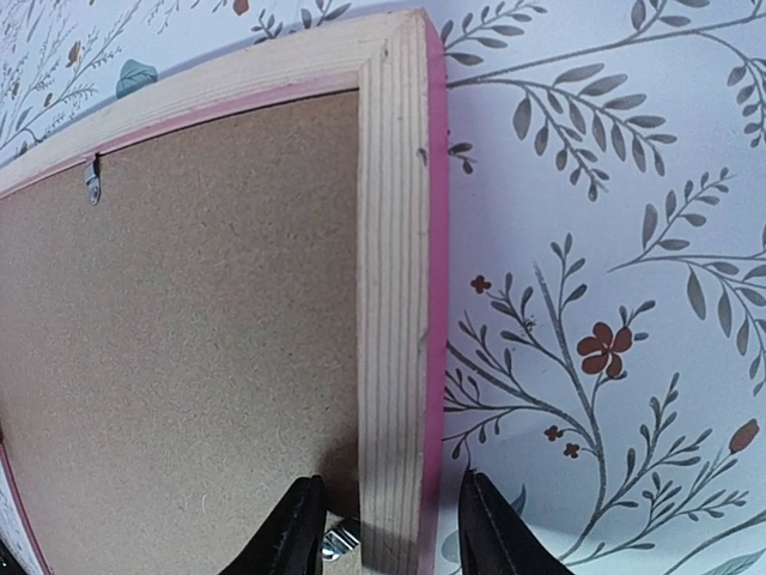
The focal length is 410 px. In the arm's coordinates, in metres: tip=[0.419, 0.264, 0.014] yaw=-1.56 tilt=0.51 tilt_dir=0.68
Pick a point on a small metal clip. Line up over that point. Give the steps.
Small metal clip: at (341, 539)
Going straight down, the gripper lands at: (390, 494)
Gap right in the picture ~ -0.014 m
Gap up in the picture ~ -0.018 m
Picture right, in the arm's axes = (cos(yaw), sin(yaw)) = (cos(-1.56), sin(-1.56)) = (0.011, -1.000)
Picture up, in the arm's axes = (-sin(yaw), cos(yaw)) = (1.000, 0.011)
Move = gap right * picture right + gap up * picture up = -0.014 * (0.011, -1.000) + (-0.018) * (1.000, 0.011) = (-0.018, 0.014) m
New position = tip + move = (0.419, 0.264) + (-0.018, 0.014) = (0.401, 0.278) m
Distance to move = sqrt((-0.018)**2 + 0.014**2) = 0.023 m
Lined up to begin with (within 0.02 m)? 0.023 >= 0.02, so no
